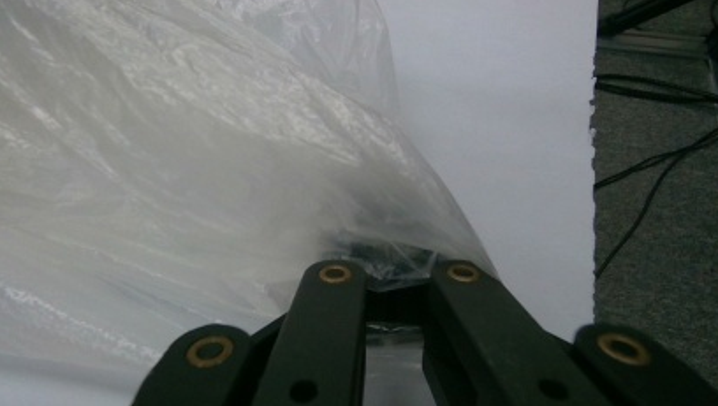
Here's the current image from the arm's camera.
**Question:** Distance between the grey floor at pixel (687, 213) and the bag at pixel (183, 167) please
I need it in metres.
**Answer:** 1.073 m

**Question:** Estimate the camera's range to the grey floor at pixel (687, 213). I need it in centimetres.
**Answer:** 85.3 cm

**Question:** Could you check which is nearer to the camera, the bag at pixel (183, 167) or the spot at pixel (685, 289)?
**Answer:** the bag at pixel (183, 167)

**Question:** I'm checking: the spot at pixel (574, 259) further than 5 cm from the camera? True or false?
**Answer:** true

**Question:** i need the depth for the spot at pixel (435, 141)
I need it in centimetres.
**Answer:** 13.9 cm

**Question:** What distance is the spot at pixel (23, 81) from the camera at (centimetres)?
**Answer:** 14.7 cm

